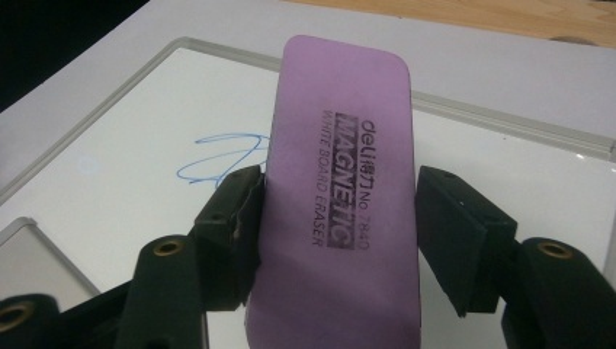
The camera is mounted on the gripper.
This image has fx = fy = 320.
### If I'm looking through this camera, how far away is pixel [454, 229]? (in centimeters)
7.7 cm

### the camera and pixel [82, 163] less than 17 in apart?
yes

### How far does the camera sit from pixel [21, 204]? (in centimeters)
28.8 cm

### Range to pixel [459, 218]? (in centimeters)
7.5 cm

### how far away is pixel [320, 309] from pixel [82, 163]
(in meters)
0.313 m

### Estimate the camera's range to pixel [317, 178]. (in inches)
3.7 in

